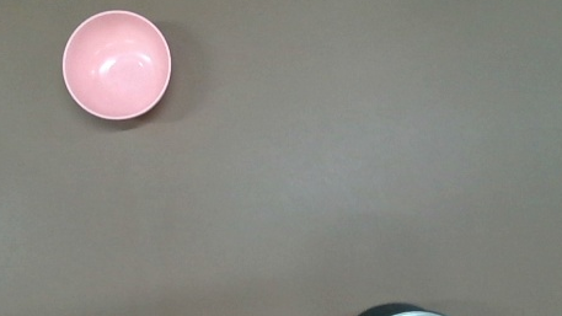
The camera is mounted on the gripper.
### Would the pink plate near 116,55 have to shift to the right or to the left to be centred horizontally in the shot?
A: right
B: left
A

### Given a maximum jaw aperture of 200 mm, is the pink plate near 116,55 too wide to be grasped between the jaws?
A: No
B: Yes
A

